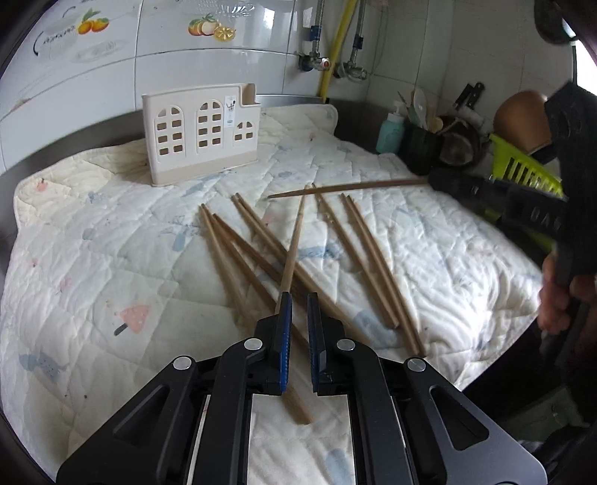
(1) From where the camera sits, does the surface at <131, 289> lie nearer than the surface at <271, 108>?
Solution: Yep.
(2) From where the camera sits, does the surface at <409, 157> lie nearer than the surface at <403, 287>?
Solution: Nope.
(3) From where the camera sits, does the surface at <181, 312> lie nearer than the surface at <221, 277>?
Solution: Yep.
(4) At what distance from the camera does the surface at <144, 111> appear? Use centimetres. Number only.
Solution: 21.9
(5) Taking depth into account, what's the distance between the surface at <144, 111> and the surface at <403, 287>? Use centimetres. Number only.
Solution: 38.1
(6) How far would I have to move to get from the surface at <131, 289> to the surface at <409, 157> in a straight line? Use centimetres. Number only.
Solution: 62.5
